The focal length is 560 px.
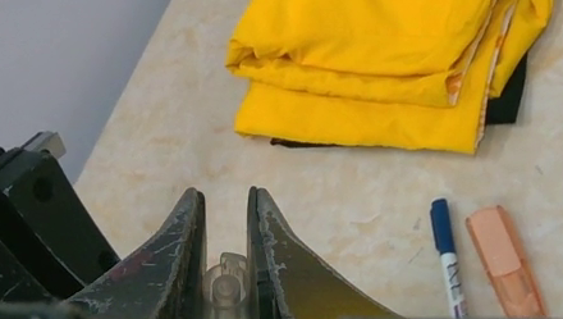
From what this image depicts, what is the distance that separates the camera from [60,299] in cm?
17.5

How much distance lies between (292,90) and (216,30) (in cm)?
25.2

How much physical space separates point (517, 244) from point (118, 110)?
0.573m

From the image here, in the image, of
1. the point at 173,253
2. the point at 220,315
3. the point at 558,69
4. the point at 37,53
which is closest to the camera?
the point at 173,253

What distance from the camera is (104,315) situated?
0.232ft

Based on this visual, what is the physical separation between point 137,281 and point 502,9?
425 millimetres

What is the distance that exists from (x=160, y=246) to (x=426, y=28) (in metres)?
0.409

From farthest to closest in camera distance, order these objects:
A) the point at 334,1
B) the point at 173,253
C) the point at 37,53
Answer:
the point at 37,53, the point at 334,1, the point at 173,253

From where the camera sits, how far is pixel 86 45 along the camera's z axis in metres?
0.804

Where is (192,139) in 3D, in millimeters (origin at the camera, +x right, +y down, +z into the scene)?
(-104, -24, 637)

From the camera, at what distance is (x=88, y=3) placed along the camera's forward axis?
2.637 feet

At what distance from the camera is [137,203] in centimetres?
63.7

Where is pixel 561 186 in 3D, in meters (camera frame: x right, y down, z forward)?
(0.182, 0.017, 0.376)

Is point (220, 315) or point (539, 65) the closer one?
point (220, 315)

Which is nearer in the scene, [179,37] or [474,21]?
[474,21]

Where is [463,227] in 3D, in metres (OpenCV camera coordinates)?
(0.127, 0.047, 0.400)

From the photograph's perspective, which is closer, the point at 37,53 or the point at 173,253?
the point at 173,253

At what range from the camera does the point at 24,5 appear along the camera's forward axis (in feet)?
2.400

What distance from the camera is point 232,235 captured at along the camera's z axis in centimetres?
52.6

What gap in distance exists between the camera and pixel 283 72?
0.525m

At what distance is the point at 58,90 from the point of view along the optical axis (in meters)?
0.773

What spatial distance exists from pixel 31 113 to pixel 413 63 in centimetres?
54.5

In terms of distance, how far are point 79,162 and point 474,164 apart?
22.75 inches
